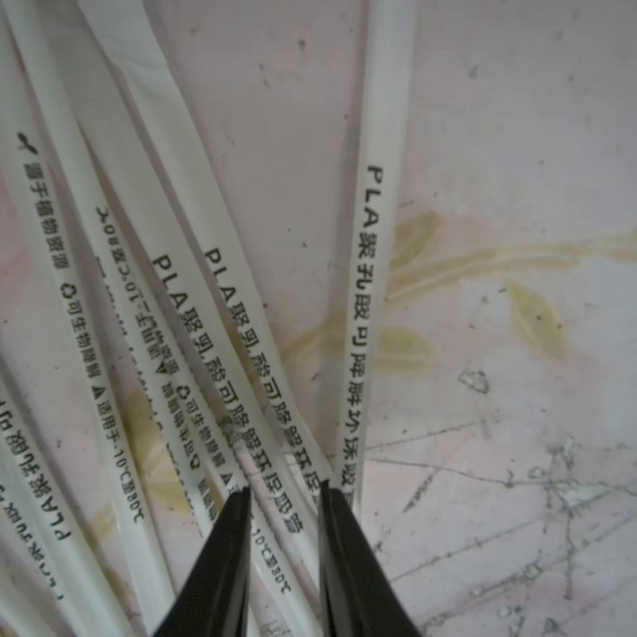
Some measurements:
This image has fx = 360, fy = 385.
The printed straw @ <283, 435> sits 23 millimetres from the gripper's fingertips.
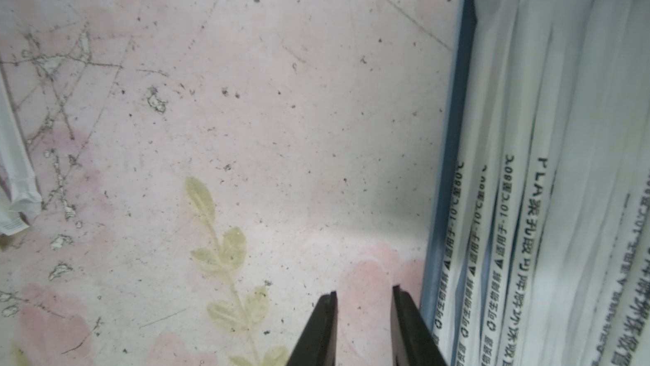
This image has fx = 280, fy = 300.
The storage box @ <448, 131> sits 71 millimetres from the gripper's fingertips.
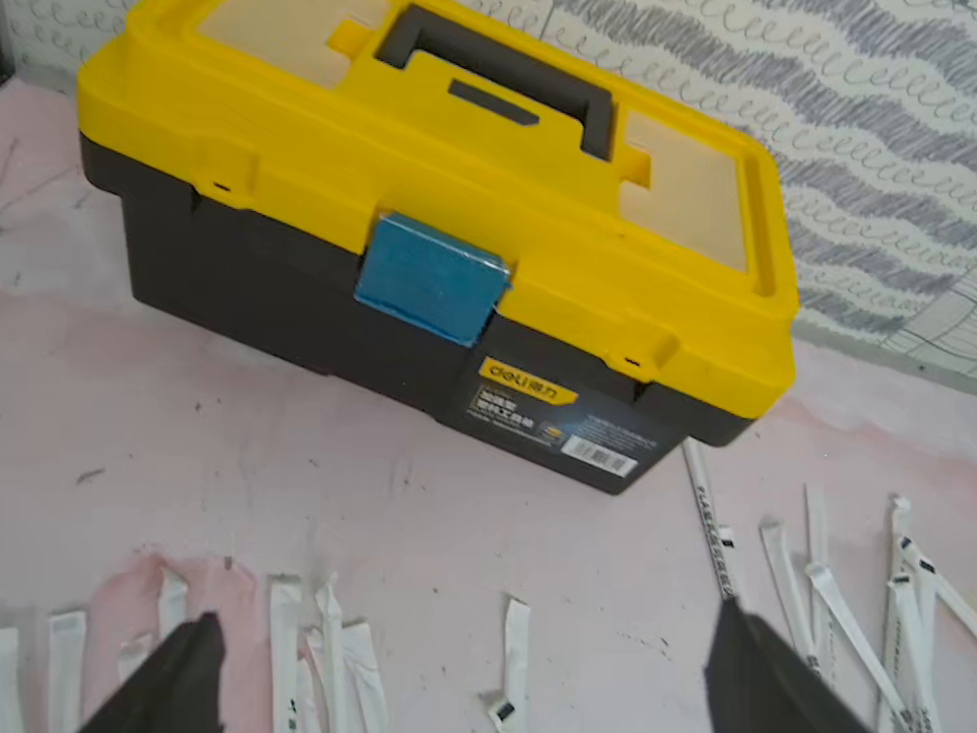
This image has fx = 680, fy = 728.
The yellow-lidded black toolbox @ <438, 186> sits 238 millimetres from the gripper's fingertips.
